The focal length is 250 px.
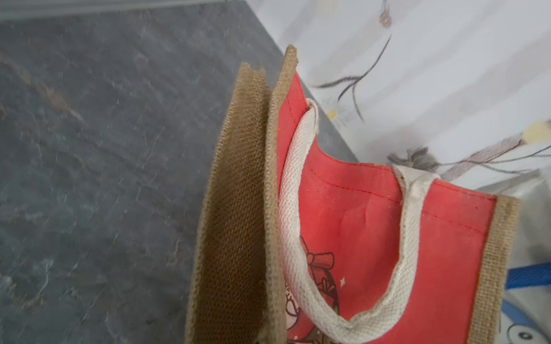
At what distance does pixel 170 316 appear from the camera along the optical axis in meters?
0.19

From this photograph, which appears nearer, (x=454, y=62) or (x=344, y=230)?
(x=344, y=230)

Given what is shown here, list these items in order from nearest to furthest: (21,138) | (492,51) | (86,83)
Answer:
1. (21,138)
2. (86,83)
3. (492,51)

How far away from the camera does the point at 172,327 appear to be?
0.619 ft

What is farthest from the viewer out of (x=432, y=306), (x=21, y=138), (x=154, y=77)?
(x=154, y=77)

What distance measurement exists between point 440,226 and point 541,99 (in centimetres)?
43.4

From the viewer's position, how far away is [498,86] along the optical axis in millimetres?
412

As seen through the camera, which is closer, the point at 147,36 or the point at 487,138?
the point at 147,36

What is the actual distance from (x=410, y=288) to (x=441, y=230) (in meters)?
0.05

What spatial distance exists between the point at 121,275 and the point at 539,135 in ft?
2.09

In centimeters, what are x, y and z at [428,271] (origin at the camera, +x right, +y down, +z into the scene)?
(9.1, 5.6, 14.2)

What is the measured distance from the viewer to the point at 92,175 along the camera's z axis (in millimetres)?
187

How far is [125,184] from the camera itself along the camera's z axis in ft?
0.66

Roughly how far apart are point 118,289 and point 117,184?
7.5 centimetres

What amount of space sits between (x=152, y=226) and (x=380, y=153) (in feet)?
1.64

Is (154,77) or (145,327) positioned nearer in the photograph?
(145,327)

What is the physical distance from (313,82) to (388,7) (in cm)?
15.8

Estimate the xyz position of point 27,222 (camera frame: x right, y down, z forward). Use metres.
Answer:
(-0.158, 0.030, 0.156)

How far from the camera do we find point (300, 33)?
480 mm

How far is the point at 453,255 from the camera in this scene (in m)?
0.14

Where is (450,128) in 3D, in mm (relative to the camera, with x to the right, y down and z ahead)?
(338, -77, 476)

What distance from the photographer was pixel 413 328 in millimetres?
134

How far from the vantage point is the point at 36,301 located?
14.7 centimetres
